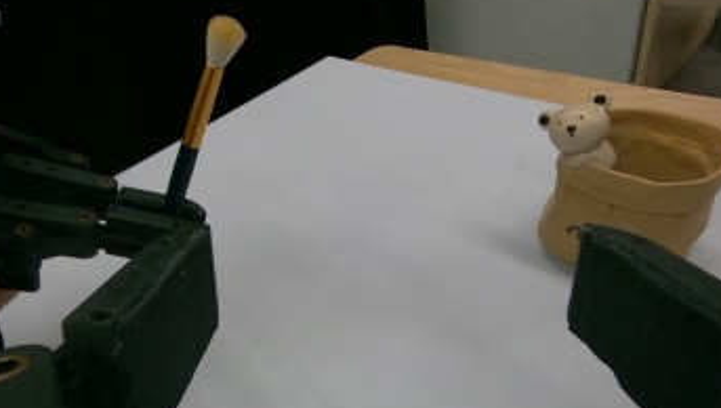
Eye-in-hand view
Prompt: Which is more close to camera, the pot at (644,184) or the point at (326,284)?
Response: pot at (644,184)

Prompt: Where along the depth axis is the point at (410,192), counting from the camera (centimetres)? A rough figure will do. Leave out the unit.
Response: 37

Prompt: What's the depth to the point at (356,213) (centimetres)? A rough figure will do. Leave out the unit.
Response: 36

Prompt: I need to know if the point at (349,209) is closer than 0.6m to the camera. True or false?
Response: True.

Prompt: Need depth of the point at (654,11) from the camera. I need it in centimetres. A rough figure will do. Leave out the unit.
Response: 126

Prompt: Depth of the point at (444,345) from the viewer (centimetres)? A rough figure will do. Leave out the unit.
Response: 25

